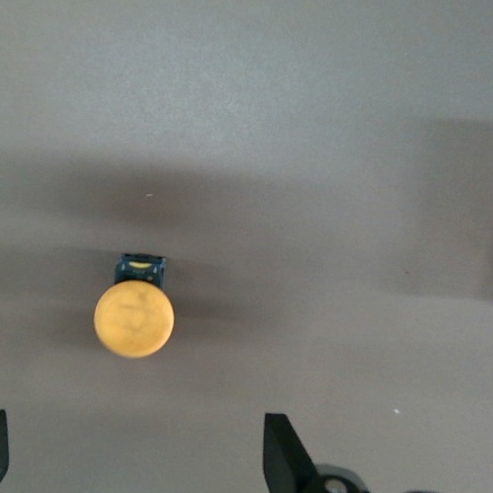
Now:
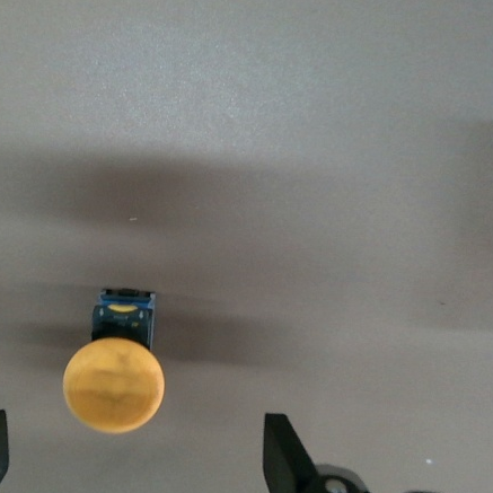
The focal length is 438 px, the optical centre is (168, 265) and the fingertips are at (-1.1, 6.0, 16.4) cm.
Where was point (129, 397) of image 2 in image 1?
[146, 327]
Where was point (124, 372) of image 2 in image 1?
[143, 307]
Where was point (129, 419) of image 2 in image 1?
[145, 344]
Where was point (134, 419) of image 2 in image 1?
[150, 344]
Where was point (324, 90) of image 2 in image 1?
[308, 91]
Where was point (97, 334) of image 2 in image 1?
[120, 281]
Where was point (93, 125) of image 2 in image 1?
[118, 117]
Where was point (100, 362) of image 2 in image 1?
[124, 298]
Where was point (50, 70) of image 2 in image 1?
[84, 70]
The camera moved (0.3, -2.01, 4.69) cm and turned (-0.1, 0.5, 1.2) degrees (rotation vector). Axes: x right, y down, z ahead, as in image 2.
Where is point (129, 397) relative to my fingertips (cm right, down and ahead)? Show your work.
Match in image 1: (146, 327)
Lens distortion: small
Corrected for the turn = (146, 327) rotated by (0.1, -0.5, -1.2) degrees = (143, 327)
Shift in y = 327 - 397 = -70 px
Pixels from centre = 327 - 265 = 62 px
Depth = (focal length × move down - pixels from centre × move ahead) / shift = (438 × (-2.01) - 62 × 4.69) / (-70) = (-880.38 - 290.78) / (-70) = -1171.16 / (-70) = 16.7 cm
Right of the camera = (x - centre x) × depth / focal length = (129 - 168) × 16.7 / 438 = -1.5 cm
Down from the camera = (y - centre y) × depth / focal length = (397 - 265) × 16.7 / 438 = 5.0 cm
From the fingertips = (right, down, depth) - fingertips = (-1.5, 5.0, 16.7) - (-1.1, 6.0, 16.4) = (-0.4, -1.0, 0.3) cm
Between the fingers? yes
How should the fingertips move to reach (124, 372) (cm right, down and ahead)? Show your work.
Match in image 1: (143, 307)
Lens distortion: small
Corrected for the turn = (143, 307) rotated by (0.1, -0.5, -1.2) degrees = (140, 307)
Shift in y = 307 - 372 = -65 px
Pixels from centre = 307 - 265 = 42 px
Depth = (focal length × move down - pixels from centre × move ahead) / shift = (438 × (-2.01) - 42 × 4.69) / (-65) = (-880.38 - 196.98) / (-65) = -1077.36 / (-65) = 16.6 cm
Right of the camera = (x - centre x) × depth / focal length = (124 - 168) × 16.6 / 438 = -1.7 cm
Down from the camera = (y - centre y) × depth / focal length = (372 - 265) × 16.6 / 438 = 4.1 cm
From the fingertips = (right, down, depth) - fingertips = (-1.7, 4.1, 16.6) - (-1.1, 6.0, 16.4) = (-0.6, -1.9, 0.2) cm
Between the fingers? no
